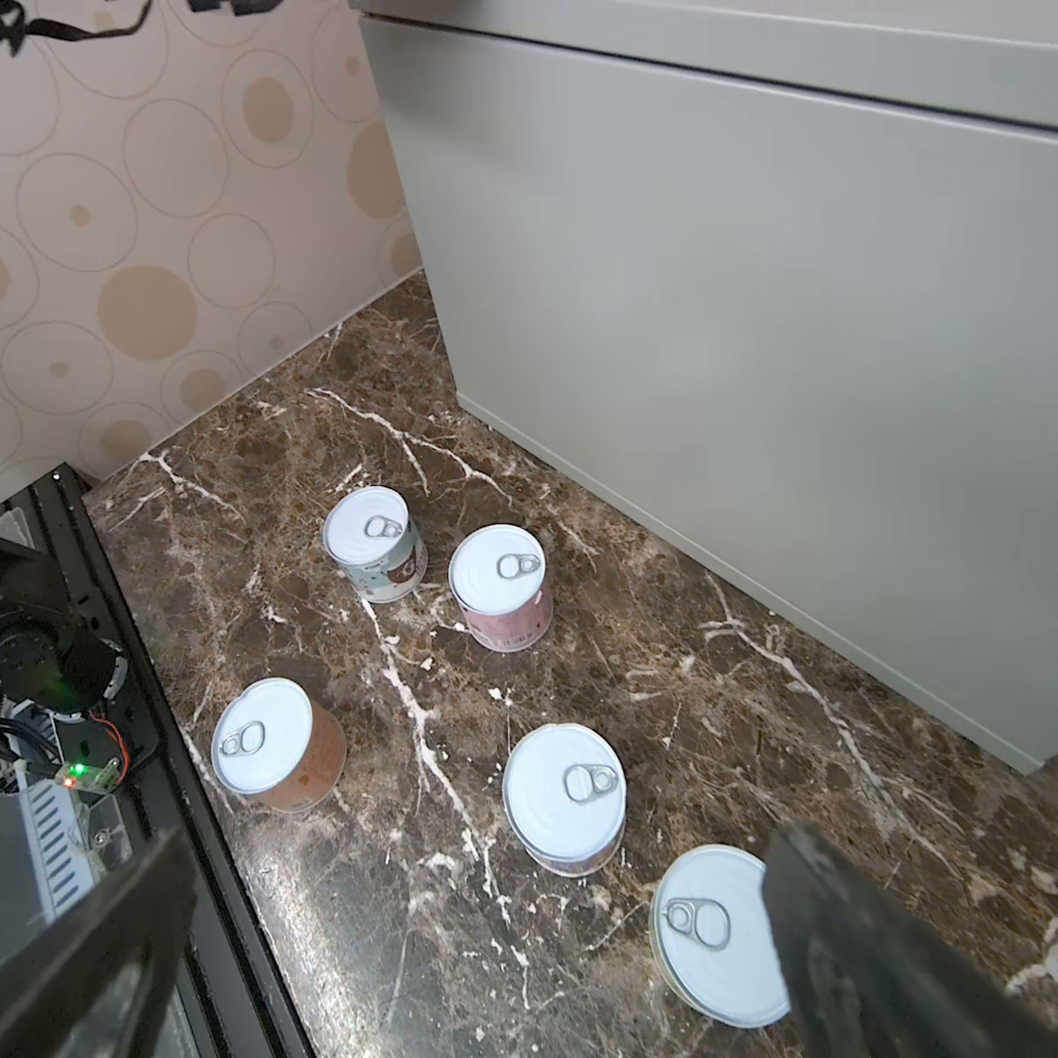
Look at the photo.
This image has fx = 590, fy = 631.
Before I do anything, I need to know how wide the can @ <496, 570> is. [cm] Answer in a sentence.
The width of the can @ <496, 570> is 6.9 cm.

Estimate the distance between the camera and the can @ <496, 570>. [cm] Answer in a sentence.
The estimated depth of the can @ <496, 570> from the camera is 45.3 cm.

